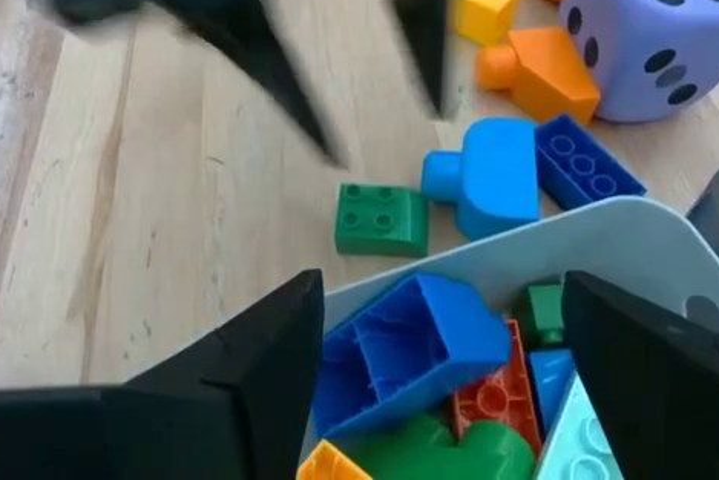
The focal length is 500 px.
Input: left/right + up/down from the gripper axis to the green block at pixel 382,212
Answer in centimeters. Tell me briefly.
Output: Shift 1.9 cm to the left and 3.4 cm down.
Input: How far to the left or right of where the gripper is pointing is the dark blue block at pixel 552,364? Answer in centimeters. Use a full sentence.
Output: The left/right gap between the gripper fingers and the dark blue block at pixel 552,364 measures 4.9 cm to the right.
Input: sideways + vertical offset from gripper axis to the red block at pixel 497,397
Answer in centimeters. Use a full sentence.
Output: The gripper should go 2.7 cm to the right and 7.9 cm down.
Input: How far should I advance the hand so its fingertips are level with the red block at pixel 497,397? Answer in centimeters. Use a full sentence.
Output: To be level with the red block at pixel 497,397, the gripper must still advance 5.6 cm.
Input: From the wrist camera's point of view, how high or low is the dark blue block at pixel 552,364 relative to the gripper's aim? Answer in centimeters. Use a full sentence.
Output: In end-effector coordinates, the vertical delta from the gripper's pointing axis to the dark blue block at pixel 552,364 is 7.0 cm down.
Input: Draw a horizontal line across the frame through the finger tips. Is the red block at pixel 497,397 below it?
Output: Yes.
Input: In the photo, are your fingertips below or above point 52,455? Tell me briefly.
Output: In the photo, the fingertips are above point 52,455.
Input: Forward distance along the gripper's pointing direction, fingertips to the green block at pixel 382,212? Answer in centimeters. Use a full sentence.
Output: The forward distance from the fingertips along the tool axis to the green block at pixel 382,212 is 13.7 cm.
